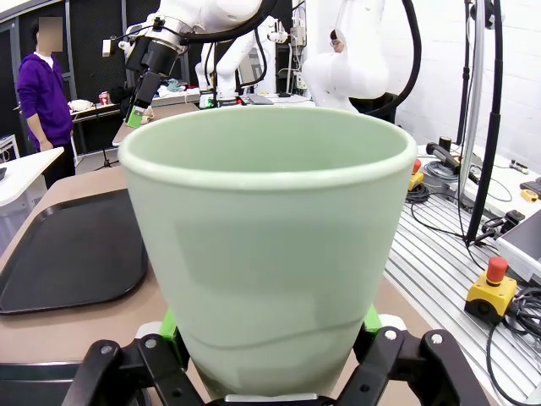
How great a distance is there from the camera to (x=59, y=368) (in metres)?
0.222

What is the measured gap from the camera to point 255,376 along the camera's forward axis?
0.087m

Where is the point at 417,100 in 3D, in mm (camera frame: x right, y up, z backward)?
(1462, 1072, -2669)

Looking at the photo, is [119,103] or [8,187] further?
[119,103]

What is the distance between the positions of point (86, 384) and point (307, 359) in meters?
0.068

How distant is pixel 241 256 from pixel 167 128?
63 millimetres

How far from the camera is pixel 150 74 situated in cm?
46.2

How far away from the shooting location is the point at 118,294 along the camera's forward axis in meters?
0.328

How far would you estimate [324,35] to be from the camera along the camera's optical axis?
3.491 meters

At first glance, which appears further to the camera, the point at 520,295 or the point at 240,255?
the point at 520,295

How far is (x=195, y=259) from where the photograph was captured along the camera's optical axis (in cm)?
6.5

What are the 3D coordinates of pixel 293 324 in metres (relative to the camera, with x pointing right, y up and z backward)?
(0.006, -0.029, -0.073)

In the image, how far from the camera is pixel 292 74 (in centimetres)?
384.0

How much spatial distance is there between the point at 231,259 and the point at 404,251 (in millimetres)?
652

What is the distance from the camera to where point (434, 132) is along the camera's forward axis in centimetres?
255.1

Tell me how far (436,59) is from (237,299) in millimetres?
3033

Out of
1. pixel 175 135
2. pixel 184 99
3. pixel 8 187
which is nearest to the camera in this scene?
pixel 175 135

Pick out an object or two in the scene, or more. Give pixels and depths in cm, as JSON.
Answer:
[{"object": "red button", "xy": [497, 268], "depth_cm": 40.1}]
